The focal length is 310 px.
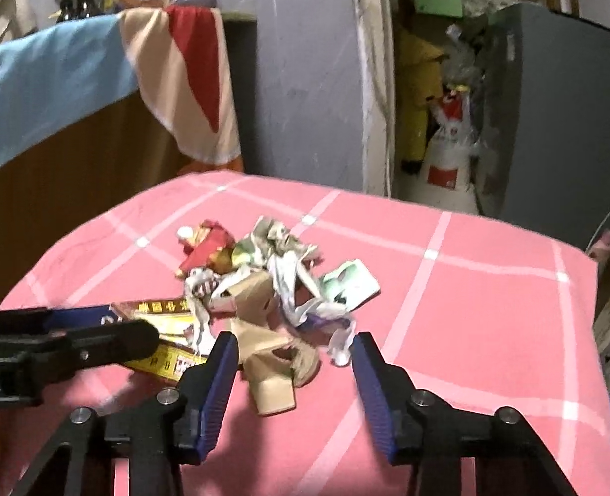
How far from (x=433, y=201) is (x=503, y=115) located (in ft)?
1.77

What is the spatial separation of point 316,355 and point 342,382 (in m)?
0.02

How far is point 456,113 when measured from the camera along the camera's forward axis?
1.16 metres

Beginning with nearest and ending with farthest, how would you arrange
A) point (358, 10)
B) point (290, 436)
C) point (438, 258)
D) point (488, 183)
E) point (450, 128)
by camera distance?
point (290, 436), point (438, 258), point (358, 10), point (488, 183), point (450, 128)

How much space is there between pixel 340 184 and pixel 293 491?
0.60m

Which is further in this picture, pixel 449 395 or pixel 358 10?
pixel 358 10

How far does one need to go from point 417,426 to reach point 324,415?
0.07 metres

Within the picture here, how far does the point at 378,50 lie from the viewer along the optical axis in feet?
1.49

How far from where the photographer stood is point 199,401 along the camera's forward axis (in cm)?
7.5

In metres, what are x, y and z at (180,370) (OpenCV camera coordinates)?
(-0.061, 0.060, 0.132)

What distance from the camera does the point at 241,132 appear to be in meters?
0.65

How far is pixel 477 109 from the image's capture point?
1129 mm

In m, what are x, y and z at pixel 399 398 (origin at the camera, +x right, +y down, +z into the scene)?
(0.028, 0.043, 0.078)

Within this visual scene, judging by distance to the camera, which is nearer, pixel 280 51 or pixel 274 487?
pixel 274 487

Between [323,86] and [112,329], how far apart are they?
1.811 feet

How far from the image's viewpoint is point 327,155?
2.003 feet

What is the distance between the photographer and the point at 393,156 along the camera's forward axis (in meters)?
0.60

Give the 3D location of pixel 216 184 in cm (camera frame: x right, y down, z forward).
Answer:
(-9.6, -7.0, 31.6)

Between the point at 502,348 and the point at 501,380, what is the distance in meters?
0.02

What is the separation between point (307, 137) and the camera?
602 mm

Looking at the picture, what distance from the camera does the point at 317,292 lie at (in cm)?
16.3

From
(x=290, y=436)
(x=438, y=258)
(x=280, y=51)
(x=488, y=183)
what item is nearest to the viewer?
(x=290, y=436)
